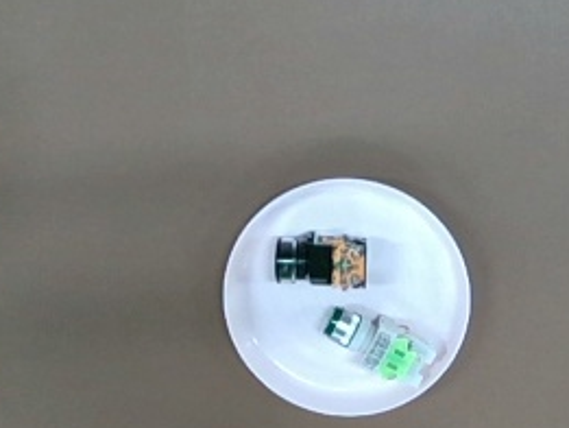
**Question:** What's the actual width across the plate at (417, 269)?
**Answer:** 0.182 metres

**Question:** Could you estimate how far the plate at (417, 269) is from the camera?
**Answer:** 0.629 metres

